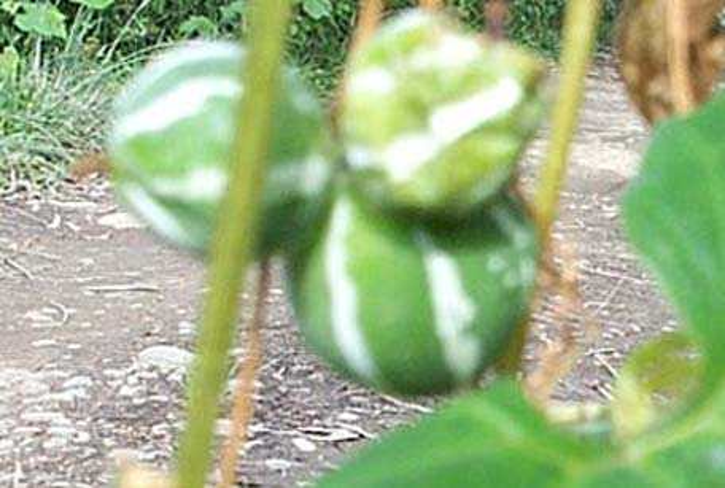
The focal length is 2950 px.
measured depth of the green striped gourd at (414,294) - 249 mm
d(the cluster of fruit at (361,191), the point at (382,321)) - 12 mm
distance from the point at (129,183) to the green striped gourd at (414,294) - 26 mm
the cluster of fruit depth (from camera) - 245 mm
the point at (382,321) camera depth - 250 mm
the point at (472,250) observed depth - 249 mm
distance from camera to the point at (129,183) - 250 mm
